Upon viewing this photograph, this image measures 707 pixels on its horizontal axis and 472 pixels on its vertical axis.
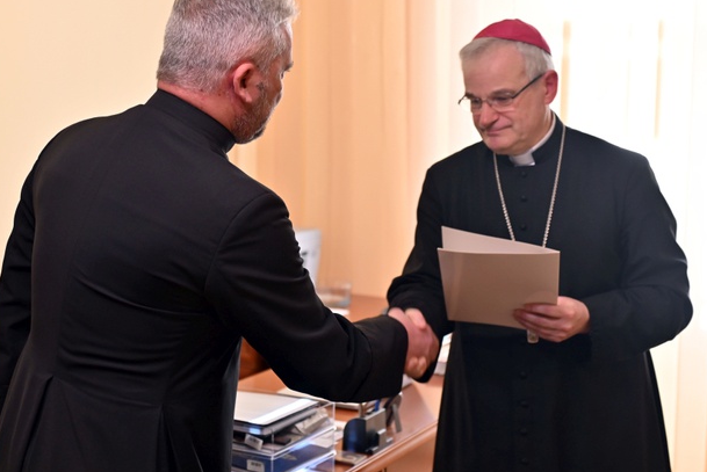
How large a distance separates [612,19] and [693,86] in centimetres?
41

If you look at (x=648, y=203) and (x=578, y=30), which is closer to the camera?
(x=648, y=203)

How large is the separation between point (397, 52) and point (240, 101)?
8.31 feet

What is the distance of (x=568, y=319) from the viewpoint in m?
2.02

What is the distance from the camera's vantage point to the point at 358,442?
252 cm

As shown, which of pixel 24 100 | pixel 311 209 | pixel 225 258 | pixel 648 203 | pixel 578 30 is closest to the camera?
pixel 225 258

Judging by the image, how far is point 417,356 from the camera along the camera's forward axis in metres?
2.06

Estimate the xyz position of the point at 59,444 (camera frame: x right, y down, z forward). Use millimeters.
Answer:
(-510, 363, 1637)

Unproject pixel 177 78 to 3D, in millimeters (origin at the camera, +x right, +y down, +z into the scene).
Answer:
(-316, -283, 1687)

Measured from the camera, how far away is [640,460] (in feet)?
7.07

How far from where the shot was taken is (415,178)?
4.20 meters

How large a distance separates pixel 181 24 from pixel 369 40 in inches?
103

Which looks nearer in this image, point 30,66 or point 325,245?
point 30,66

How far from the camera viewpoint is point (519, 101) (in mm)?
2193

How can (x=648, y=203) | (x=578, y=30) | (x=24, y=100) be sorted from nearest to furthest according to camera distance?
1. (x=648, y=203)
2. (x=24, y=100)
3. (x=578, y=30)

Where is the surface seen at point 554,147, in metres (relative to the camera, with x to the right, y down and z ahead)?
(0.48, -0.21, 2.29)

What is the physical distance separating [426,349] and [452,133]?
214 cm

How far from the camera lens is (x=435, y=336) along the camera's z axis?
217cm

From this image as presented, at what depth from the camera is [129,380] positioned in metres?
1.62

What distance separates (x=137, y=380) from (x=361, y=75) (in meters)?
2.84

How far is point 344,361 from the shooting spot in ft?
5.77

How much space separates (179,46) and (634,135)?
248cm

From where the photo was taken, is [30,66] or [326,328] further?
[30,66]
